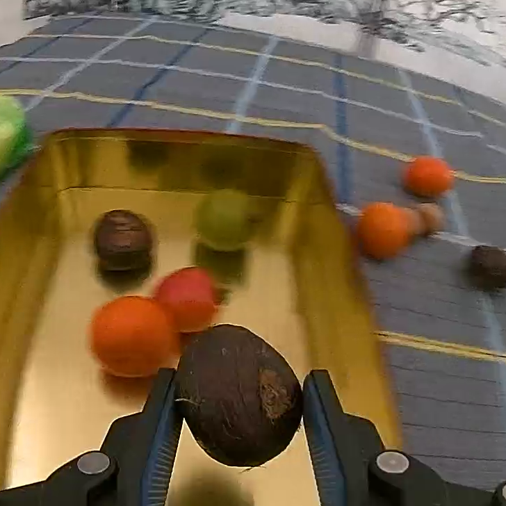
Suppose the dark fruit near column 123, row 238 stays put and the brown fruit near column 238, row 403 is blown away from it. Would the brown fruit near column 238, row 403 drift to the right in the photo?
A: no
B: yes
Answer:
B
To close the gap between the green fruit near column 224, row 218 and the dark fruit near column 123, row 238 by moving only the green fruit near column 224, row 218, which way should the arm slide it in the image, left or right?
A: right
B: left
Answer:
B
Using the usual image convention with the origin at the top-left corner, which has a smaller row index: the brown fruit near column 238, row 403 or the green fruit near column 224, row 218?
A: the green fruit
B: the brown fruit
Answer:
A
